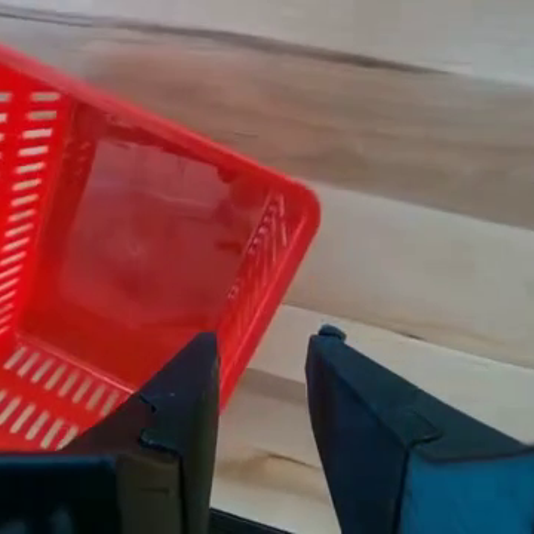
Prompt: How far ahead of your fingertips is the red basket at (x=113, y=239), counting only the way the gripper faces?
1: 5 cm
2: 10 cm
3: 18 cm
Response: 2

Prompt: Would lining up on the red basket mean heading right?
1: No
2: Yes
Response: 1

